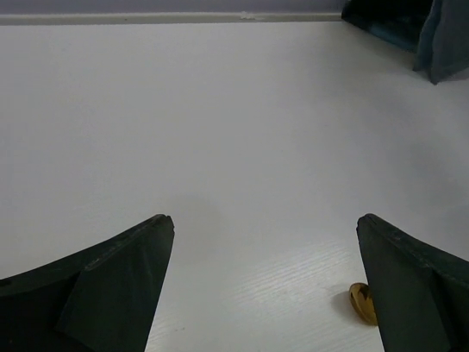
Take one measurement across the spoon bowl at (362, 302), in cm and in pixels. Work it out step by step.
Real size: about 4.8 cm
Edge pixels: (357, 283), (367, 323)
Size in the image = sqrt((367 - 357)^2 + (323 - 283)^2) = 41 px
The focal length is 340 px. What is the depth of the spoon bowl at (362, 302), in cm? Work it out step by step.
Depth = focal length * real size / size in the image = 340 * 4.8 / 41 = 39.8 cm
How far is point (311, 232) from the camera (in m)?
0.428
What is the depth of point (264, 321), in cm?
36.3
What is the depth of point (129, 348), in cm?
10.8
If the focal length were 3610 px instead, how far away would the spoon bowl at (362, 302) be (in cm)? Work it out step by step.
Depth = focal length * real size / size in the image = 3610 * 4.8 / 41 = 422.6 cm
